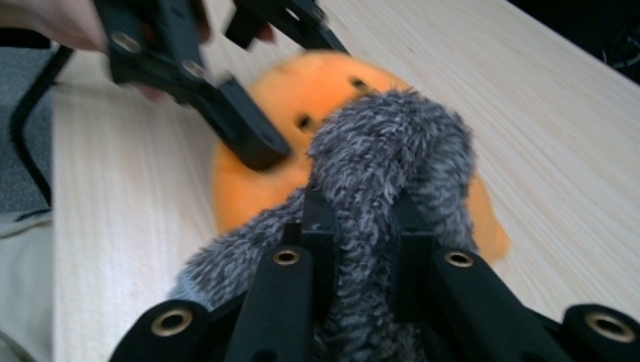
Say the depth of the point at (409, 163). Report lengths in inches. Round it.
roughly 4 in

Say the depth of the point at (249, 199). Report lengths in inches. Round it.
roughly 5 in

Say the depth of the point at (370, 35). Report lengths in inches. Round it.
roughly 15 in

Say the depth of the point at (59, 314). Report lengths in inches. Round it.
roughly 6 in

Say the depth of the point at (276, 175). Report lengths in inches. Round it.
roughly 5 in

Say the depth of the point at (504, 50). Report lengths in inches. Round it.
roughly 16 in

